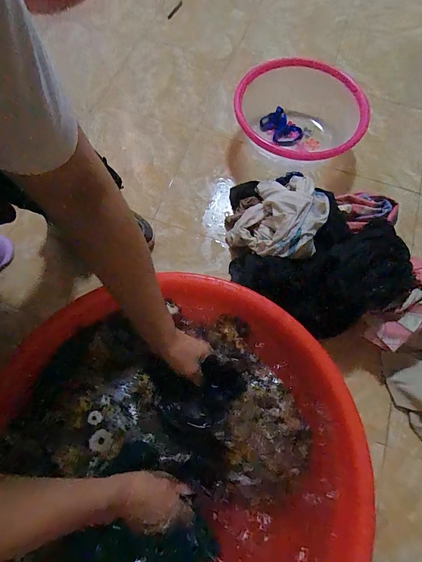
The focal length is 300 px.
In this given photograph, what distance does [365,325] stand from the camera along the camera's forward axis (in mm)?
571

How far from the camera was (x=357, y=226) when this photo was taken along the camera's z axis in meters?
0.619

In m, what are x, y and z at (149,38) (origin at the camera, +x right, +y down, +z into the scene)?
(-0.221, -0.877, 1.103)

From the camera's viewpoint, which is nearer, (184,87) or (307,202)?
(307,202)

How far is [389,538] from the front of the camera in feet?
1.681

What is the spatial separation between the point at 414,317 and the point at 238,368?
14.02 inches

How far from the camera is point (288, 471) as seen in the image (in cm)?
43.6

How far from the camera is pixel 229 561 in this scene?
39.1cm

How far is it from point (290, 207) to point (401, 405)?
17.08 inches

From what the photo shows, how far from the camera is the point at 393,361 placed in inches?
24.74

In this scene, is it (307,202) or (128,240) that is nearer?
(128,240)

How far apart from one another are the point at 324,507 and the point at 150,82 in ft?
3.714

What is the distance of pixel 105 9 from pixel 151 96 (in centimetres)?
59.6

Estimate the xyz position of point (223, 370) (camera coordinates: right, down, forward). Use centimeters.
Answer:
(2.0, 14.3, 48.4)

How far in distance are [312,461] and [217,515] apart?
150 mm

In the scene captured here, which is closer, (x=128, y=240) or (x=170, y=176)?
(x=128, y=240)

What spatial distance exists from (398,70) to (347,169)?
57.2 centimetres

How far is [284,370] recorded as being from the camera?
1.549ft

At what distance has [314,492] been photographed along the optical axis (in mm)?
420

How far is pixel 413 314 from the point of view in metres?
0.572

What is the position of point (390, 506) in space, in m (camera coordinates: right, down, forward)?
(0.311, 0.392, 0.528)

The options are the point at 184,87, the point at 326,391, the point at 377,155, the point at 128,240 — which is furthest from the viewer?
the point at 184,87

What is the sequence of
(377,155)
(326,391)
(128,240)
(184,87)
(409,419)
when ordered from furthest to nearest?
(184,87), (377,155), (409,419), (326,391), (128,240)
